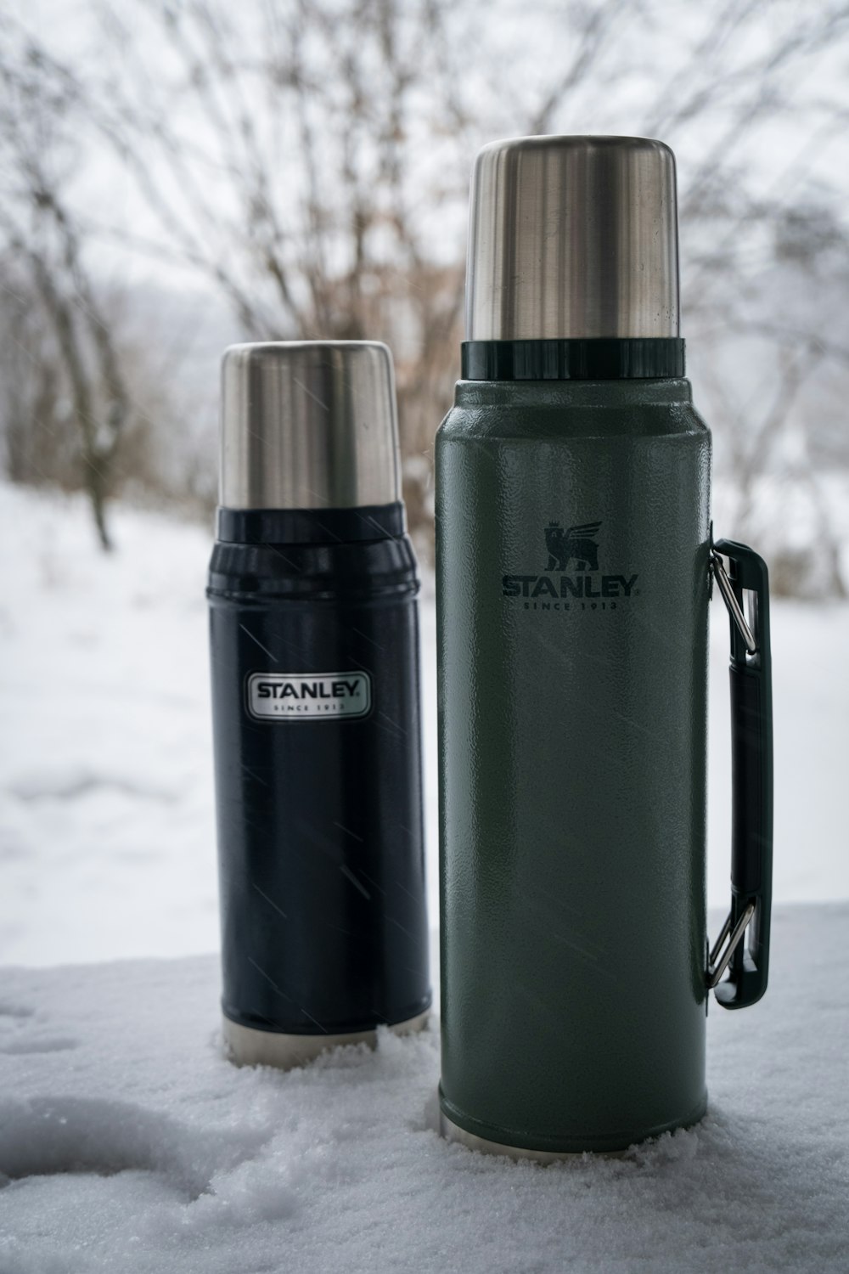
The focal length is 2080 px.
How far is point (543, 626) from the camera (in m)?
0.741
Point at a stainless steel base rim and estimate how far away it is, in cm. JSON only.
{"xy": [295, 1045], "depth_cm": 85.5}
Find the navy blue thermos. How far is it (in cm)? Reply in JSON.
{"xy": [315, 703], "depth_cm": 82.8}
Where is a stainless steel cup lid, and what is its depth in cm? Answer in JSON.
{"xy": [573, 241], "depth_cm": 72.2}
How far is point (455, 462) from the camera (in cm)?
75.0
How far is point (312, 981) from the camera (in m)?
0.847
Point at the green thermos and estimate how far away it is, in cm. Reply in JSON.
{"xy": [581, 672], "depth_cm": 74.1}
